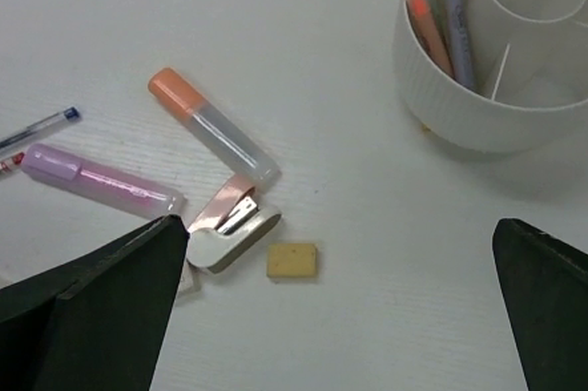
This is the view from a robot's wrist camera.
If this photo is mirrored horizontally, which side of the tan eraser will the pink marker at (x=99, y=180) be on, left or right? Right.
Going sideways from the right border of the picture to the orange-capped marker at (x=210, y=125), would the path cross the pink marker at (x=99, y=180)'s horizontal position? No.
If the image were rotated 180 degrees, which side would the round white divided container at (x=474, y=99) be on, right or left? Left.
